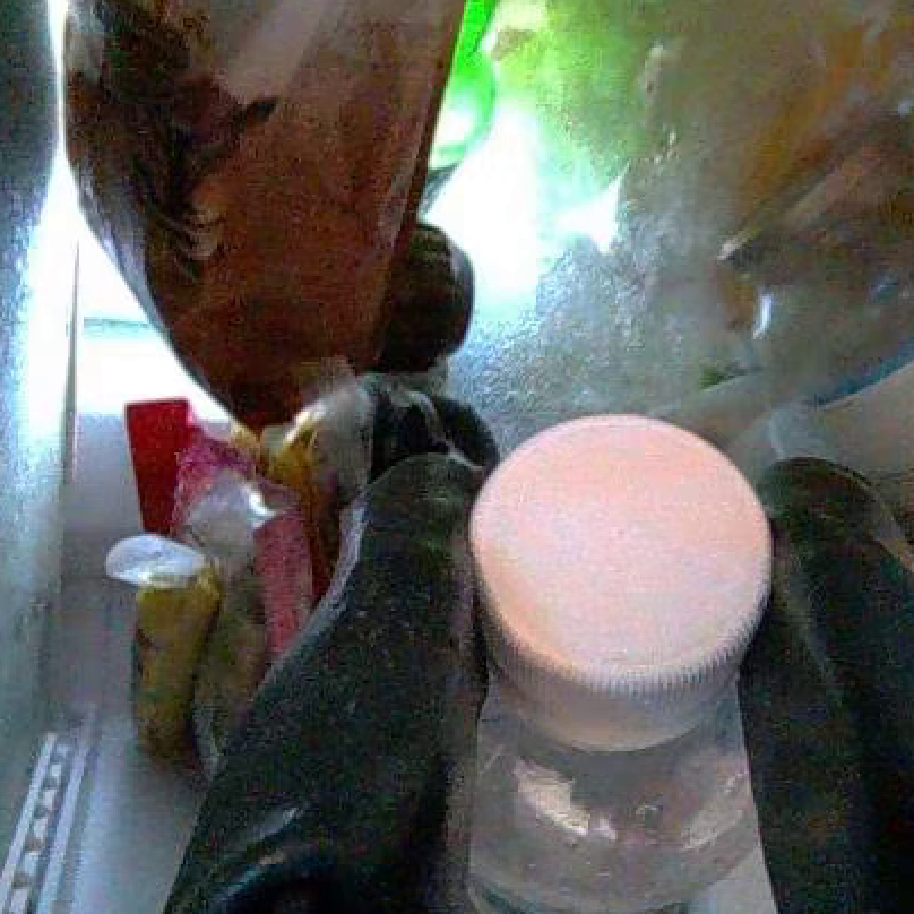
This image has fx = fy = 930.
Quick check: width of the white cap at (618, 535)? Use cm. Digits only.
2.6
camera to the white cap at (618, 535) distance pls
Use cm. Digits only.
8.5
